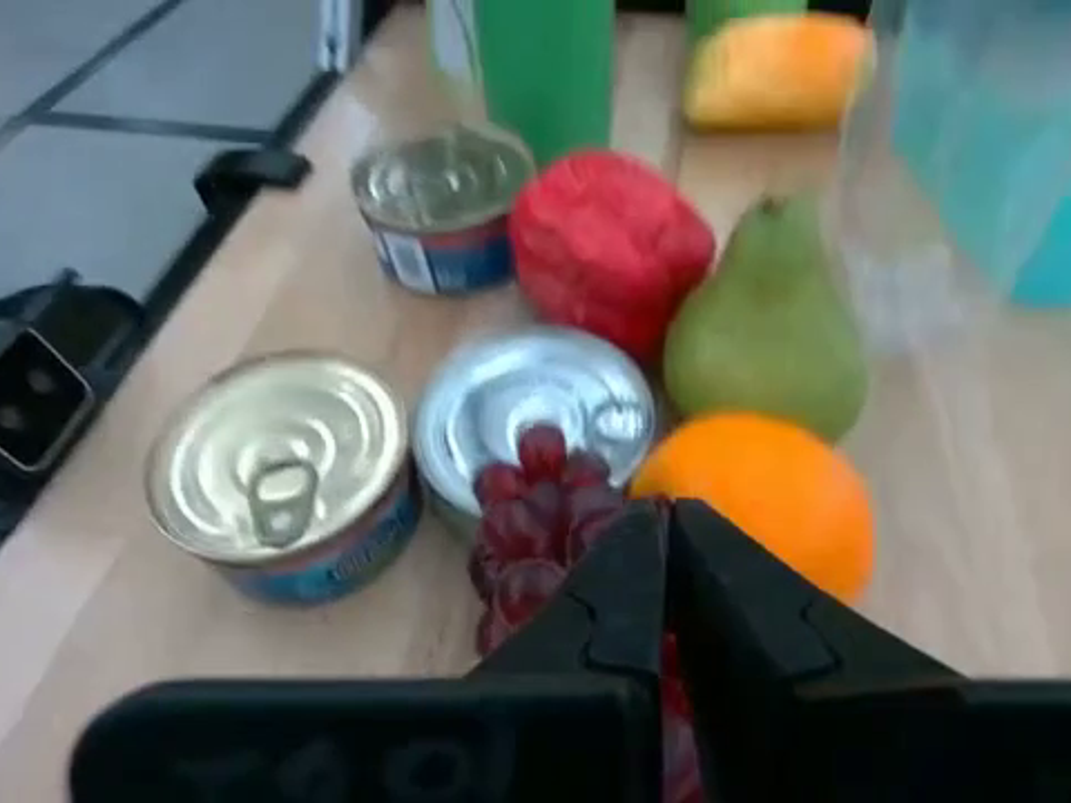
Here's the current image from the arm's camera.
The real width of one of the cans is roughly 8.5 cm.
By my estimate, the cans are 23.7 cm from the camera.
